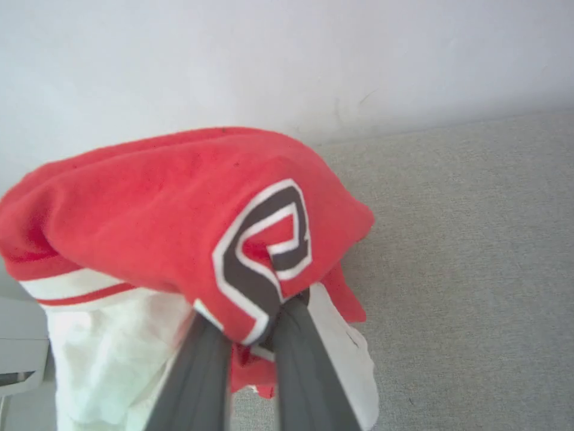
(1) Depth-wise, the point at (503, 408) or the point at (413, 137): which comes first?
Solution: The point at (503, 408)
(2) How far does the point at (262, 80) lie from the point of view of this shot?
Solution: ~35.6 cm
(3) is the point at (132, 45) closer than 22 cm to the camera
Solution: Nope
(4) The point at (406, 245) is it farther from camera than the point at (472, 91)?
Solution: Nope
(5) Is the point at (263, 94) more than 20 cm from where the picture was taken?
Solution: Yep
(6) Between the point at (406, 245) and the point at (503, 408), what's the distance?
Solution: ~14.8 cm
(7) What is the true 3D distance from the point at (132, 45) to the point at (263, 94)?
Solution: ~16.0 cm
